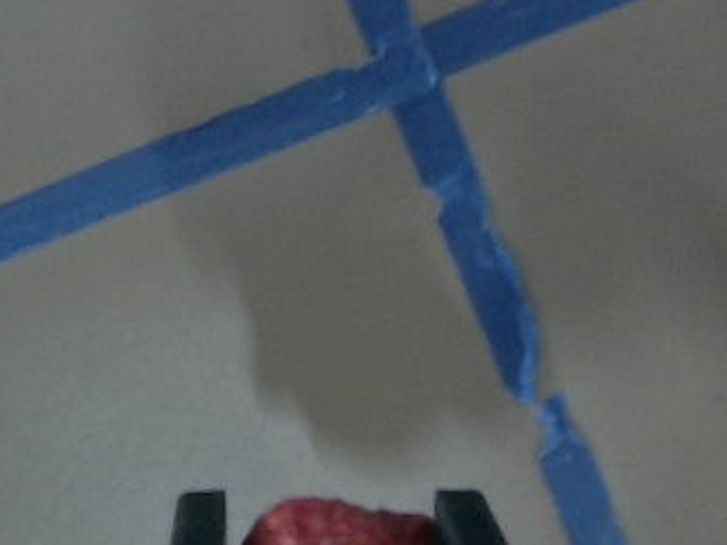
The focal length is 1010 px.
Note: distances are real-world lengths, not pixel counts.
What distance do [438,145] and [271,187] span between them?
0.098ft

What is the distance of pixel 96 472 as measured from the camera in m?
0.188

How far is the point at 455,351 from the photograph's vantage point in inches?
7.20

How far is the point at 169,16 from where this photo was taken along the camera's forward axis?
0.172 m

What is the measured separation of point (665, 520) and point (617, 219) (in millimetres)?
55

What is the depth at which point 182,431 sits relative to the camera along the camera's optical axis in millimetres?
186

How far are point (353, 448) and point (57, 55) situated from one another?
0.292 feet

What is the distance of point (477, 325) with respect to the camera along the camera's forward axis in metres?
0.182

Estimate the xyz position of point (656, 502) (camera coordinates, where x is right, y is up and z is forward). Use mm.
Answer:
(51, -40, 188)

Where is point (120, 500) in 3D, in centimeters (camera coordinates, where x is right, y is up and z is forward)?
(-4.6, -4.3, 18.9)

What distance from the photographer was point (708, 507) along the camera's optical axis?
0.188m

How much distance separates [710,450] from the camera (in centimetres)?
18.6

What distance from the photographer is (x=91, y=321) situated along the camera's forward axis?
0.183 meters

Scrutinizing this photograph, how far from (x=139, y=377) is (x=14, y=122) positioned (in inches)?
2.06

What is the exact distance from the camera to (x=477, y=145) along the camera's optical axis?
0.176 metres

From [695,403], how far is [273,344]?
0.074m

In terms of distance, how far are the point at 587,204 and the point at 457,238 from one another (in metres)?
0.023

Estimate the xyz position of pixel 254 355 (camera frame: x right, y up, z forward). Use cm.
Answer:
(-2.0, -1.5, 18.3)
